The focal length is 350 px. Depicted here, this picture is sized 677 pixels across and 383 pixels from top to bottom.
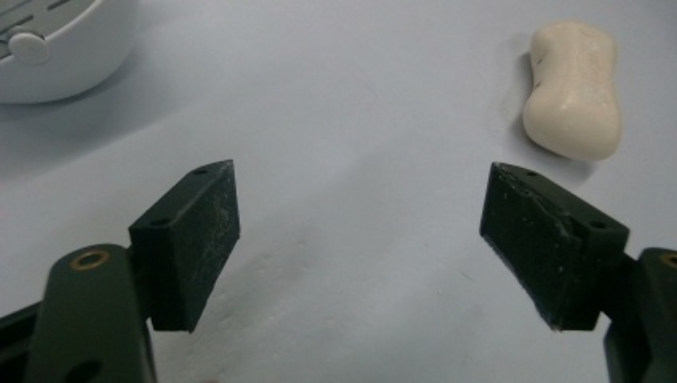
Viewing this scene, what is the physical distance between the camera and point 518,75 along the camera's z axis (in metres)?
0.22

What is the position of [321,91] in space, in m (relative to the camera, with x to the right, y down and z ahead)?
(-0.009, -0.052, 0.180)

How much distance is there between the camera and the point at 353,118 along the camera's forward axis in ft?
0.58

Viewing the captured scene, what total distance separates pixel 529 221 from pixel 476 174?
99 millimetres

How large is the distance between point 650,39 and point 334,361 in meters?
0.34

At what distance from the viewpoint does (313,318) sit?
0.13 metres

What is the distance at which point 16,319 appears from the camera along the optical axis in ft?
0.20

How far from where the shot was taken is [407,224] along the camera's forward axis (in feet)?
0.52

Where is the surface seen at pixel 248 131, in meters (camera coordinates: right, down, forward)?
(-0.042, -0.028, 0.161)

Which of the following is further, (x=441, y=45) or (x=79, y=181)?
(x=441, y=45)

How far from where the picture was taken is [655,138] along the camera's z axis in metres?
0.22

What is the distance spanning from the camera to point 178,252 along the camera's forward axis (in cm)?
7.3

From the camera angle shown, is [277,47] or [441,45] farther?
[441,45]

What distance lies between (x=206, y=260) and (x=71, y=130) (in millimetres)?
106

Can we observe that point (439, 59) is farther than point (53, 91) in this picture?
Yes

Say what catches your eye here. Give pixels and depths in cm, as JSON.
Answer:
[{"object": "dish", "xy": [55, 48], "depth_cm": 12.0}, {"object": "soap", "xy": [574, 88], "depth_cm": 17.9}]

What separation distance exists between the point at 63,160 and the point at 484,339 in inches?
7.31

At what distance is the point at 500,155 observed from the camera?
18.9 centimetres
